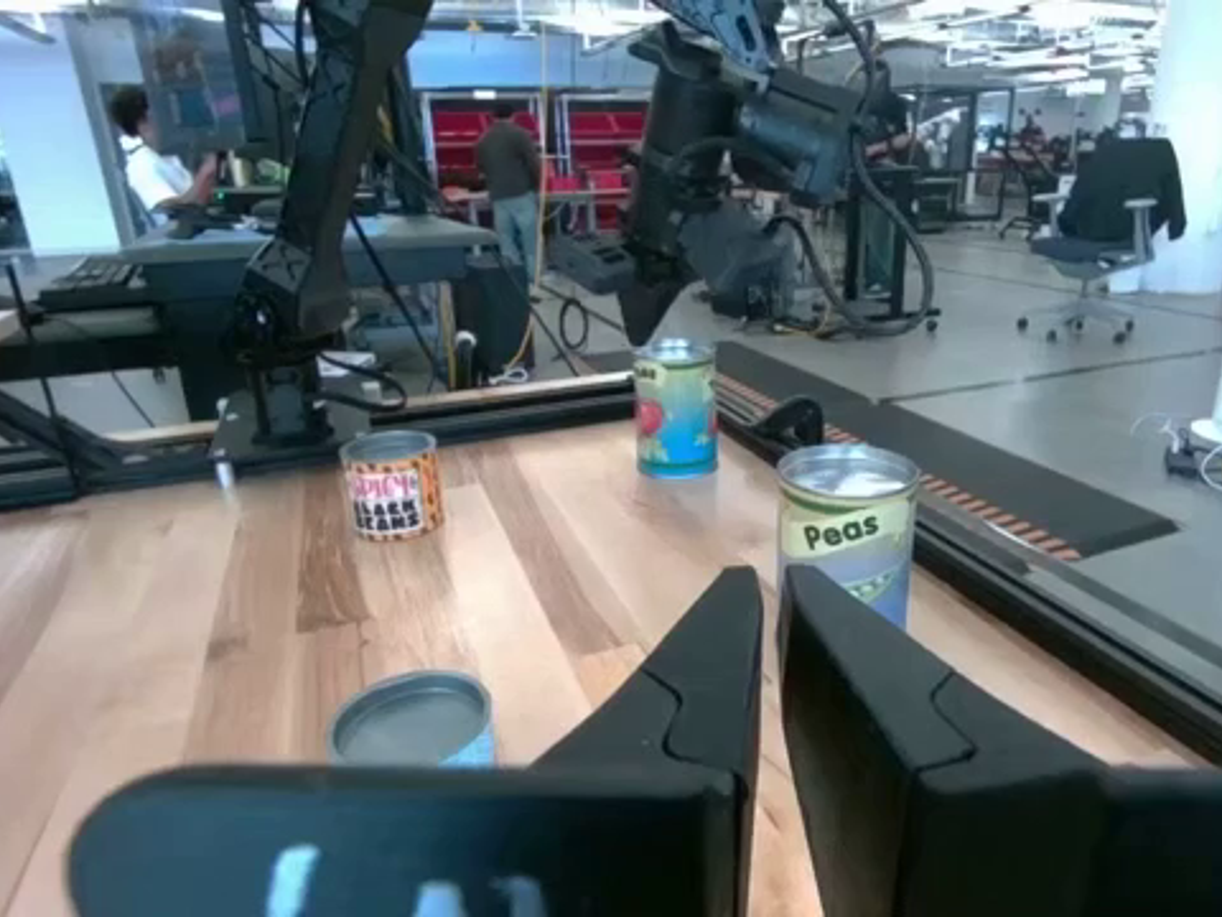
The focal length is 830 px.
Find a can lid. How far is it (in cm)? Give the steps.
Pixel: (854, 472)
Edge pixels: (777, 471), (917, 471)
Size in the image = 917 - 777 = 140 px
Actual size ≈ 6.8 cm
Depth = focal length × actual size / size in the image = 830 × 6.8 / 140 = 40.3 cm
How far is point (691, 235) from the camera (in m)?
0.56
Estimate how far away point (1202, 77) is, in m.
4.29
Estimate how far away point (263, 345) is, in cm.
66.2
